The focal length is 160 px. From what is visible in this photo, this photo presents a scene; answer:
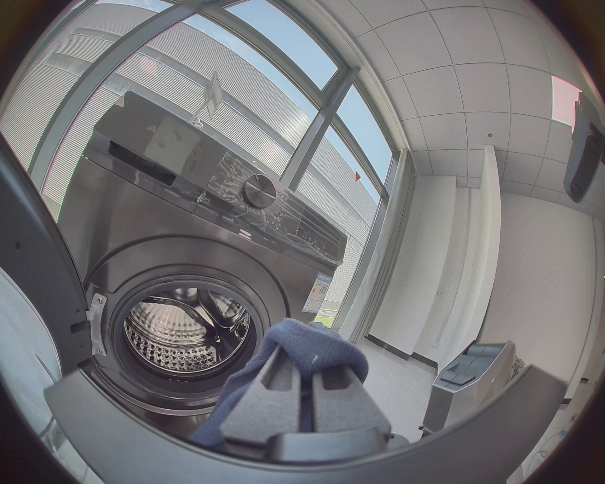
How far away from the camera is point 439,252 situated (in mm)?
1900

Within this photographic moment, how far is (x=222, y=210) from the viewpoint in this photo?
9.57 inches

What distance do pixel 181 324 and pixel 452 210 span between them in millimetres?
3140

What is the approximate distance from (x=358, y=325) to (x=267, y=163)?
6.475 feet

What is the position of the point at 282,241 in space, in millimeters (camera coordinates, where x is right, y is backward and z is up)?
(-40, -322, 1)

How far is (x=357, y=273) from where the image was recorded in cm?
207.6

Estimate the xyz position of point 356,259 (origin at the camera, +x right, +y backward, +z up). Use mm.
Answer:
(712, -2089, -232)

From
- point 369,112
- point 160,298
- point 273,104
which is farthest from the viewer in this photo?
point 369,112

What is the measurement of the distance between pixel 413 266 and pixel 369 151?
66.68 inches

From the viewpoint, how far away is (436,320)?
1.689 metres

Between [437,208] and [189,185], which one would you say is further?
[437,208]

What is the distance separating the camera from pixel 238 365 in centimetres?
34.5

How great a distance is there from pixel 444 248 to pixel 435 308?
0.851 m

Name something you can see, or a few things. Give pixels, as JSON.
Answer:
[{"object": "cloth", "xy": [314, 343]}]

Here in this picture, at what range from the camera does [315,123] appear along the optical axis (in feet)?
3.941

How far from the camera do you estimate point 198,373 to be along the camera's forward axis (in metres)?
0.313

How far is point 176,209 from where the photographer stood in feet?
0.667

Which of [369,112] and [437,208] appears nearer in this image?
[369,112]
